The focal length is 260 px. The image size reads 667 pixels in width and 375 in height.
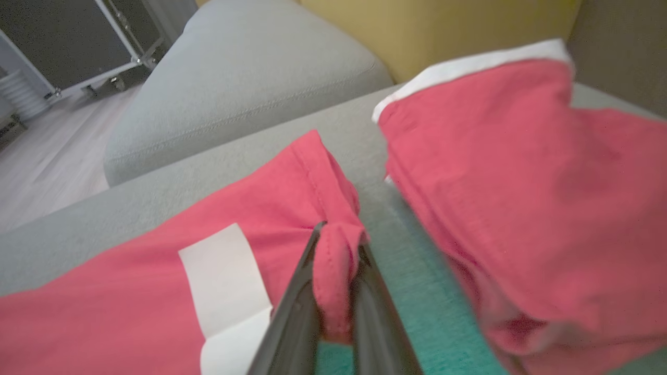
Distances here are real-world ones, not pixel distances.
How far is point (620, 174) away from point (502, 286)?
8.2cm

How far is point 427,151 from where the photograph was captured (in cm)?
12.7

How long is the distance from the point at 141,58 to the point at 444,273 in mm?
2659

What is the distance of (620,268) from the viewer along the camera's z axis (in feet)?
0.277

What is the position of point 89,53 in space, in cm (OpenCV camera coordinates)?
(-176.8, -111.9, 176.1)

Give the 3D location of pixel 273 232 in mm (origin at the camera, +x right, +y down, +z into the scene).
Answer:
(-30, 12, 128)

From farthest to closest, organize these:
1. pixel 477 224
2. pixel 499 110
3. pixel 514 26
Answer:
pixel 514 26 > pixel 499 110 > pixel 477 224

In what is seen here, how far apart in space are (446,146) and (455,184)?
2.4cm

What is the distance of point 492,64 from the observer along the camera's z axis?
136 millimetres

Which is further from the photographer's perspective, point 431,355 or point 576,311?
point 431,355

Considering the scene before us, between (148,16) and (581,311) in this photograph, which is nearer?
(581,311)

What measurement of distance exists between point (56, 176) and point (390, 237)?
1792 mm

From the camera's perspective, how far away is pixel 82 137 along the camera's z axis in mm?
1504

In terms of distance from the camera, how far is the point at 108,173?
43.0cm

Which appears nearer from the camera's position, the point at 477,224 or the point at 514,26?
the point at 477,224

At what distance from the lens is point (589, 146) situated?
107 millimetres

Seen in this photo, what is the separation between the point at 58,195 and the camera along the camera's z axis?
1.087m

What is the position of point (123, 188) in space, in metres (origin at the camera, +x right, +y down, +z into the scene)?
(-0.217, -0.020, 0.260)

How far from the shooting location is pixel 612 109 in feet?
0.469

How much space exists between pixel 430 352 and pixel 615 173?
0.359ft

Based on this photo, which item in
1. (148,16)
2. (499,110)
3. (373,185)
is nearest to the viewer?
(499,110)

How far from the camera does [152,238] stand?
0.145m

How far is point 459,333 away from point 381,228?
0.213 feet
